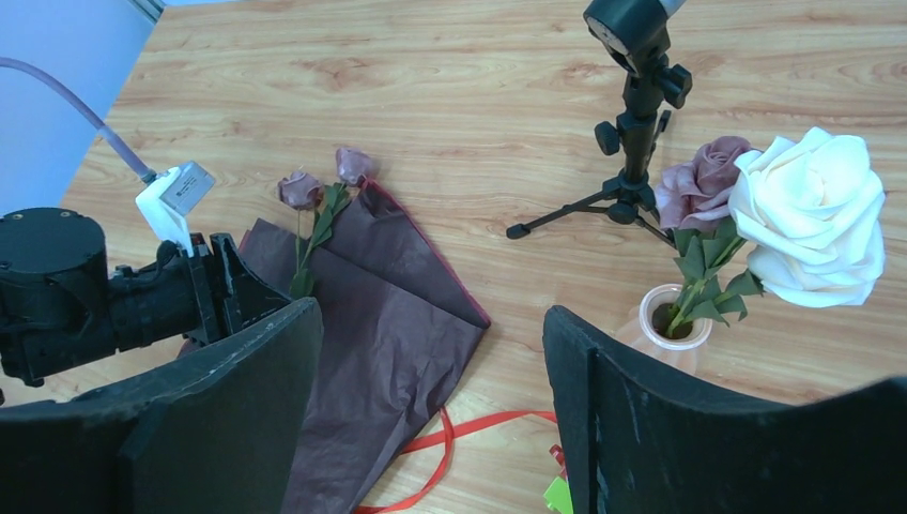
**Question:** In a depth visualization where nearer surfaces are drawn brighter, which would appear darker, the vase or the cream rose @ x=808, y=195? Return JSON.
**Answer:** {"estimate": "the vase"}

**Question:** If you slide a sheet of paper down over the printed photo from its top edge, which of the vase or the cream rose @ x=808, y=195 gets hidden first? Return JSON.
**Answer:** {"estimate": "the cream rose"}

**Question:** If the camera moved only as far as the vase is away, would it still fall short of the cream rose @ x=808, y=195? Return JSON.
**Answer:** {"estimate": "no"}

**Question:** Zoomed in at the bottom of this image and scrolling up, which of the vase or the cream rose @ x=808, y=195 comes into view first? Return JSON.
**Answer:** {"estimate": "the vase"}

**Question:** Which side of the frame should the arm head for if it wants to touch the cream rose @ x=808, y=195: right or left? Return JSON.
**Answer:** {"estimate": "right"}

